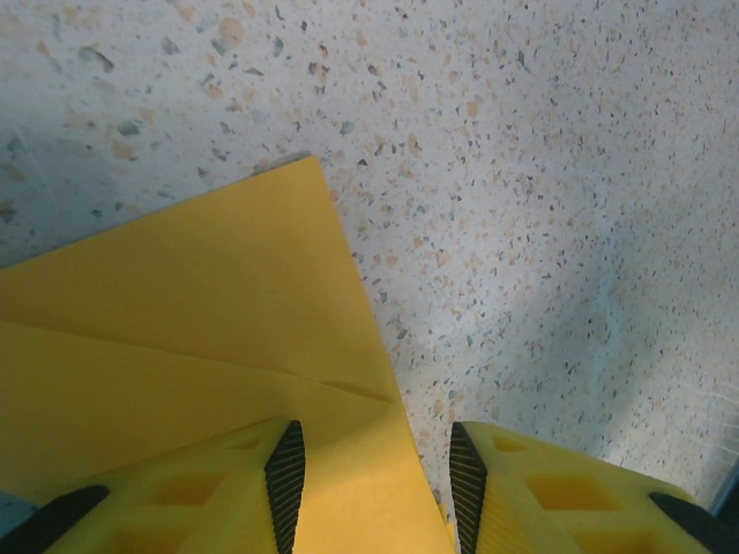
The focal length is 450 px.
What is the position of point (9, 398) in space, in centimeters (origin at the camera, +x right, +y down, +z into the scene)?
(-5.2, 1.8, 6.4)

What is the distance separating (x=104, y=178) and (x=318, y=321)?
47 millimetres

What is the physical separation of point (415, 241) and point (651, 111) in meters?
0.146

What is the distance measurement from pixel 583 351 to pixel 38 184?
0.174 metres

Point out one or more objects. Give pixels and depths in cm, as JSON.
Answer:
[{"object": "folded paper", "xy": [173, 335], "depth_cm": 7.7}]

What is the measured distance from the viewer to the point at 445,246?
0.119 meters

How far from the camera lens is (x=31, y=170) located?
6.4 centimetres

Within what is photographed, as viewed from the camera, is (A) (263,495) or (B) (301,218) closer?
(A) (263,495)

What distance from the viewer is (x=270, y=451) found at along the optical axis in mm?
74

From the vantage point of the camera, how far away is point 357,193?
0.100m

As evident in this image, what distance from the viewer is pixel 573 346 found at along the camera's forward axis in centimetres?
16.7

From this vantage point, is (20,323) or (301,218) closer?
(20,323)

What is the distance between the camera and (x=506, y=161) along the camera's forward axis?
0.430 feet

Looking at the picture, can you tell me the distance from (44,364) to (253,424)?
3.7 centimetres

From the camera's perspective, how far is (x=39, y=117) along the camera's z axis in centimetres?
6.4

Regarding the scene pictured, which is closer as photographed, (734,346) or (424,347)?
(424,347)

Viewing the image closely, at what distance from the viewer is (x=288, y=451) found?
0.268ft

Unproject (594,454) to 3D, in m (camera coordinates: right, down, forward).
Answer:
(0.095, 0.075, 0.188)
